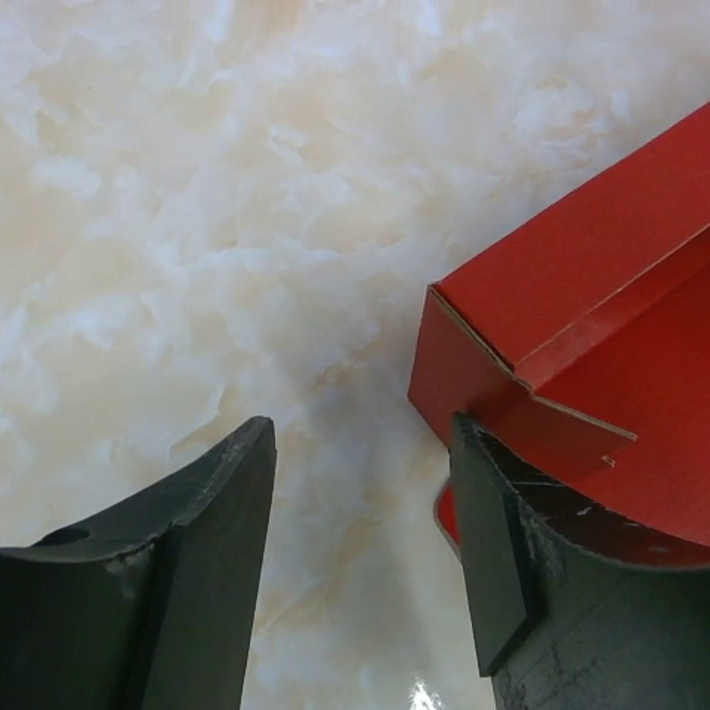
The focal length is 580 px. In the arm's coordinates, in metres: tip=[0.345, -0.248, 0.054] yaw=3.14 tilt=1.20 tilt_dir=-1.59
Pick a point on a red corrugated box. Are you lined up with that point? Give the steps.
Red corrugated box: at (642, 363)
Going straight down, the gripper lands at: (357, 453)
Error right in the image: about 0.094 m
Error up in the image: about 0.029 m
Image right, in the arm's axes = (cos(yaw), sin(yaw)) = (cos(3.14), sin(3.14)) = (-1.000, 0.002)
Image up, in the arm's axes = (-sin(yaw), cos(yaw)) = (-0.002, -1.000)
Move = error right * image right + error up * image up = 0.094 * (-1.000, 0.002) + 0.029 * (-0.002, -1.000) = (-0.094, -0.029) m
Target = tip + move = (0.345, -0.248) + (-0.094, -0.029) = (0.251, -0.277) m
Distance to move = sqrt((-0.094)^2 + (-0.029)^2) = 0.098 m
Lined up (within 0.02 m)? 0.098 >= 0.02, so no
